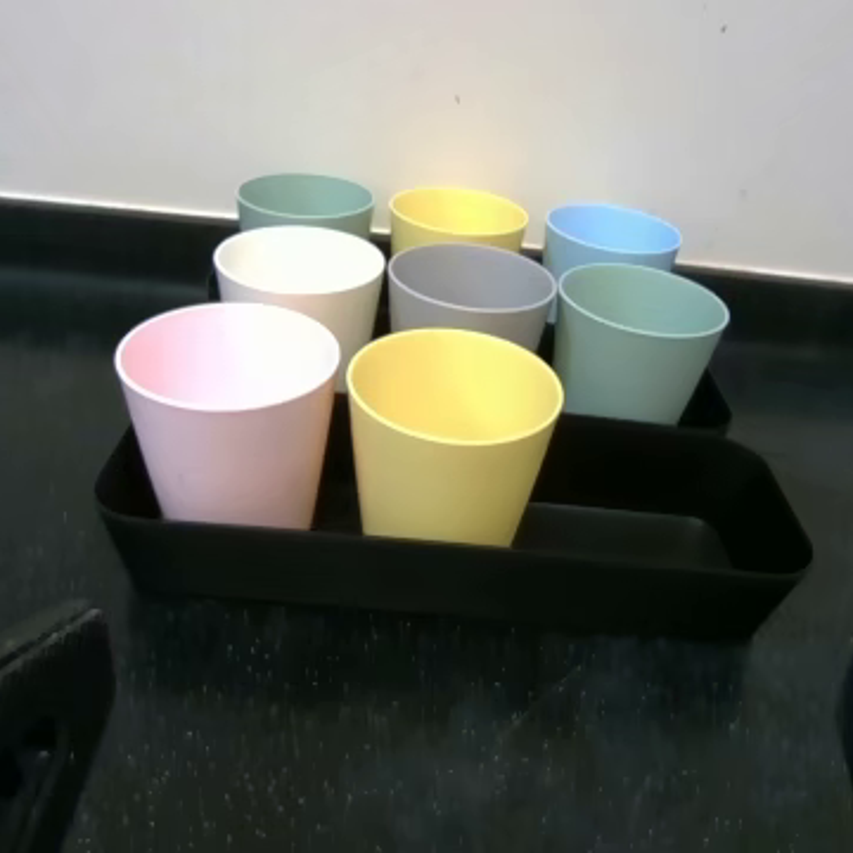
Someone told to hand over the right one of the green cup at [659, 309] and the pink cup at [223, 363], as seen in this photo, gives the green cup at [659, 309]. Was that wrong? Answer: no
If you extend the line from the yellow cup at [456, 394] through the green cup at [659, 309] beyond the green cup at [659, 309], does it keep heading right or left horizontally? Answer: right
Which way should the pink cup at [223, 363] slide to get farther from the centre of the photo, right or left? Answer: left
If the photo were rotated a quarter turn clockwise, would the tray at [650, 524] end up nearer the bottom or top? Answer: bottom
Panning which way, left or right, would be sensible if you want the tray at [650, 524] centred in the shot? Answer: right
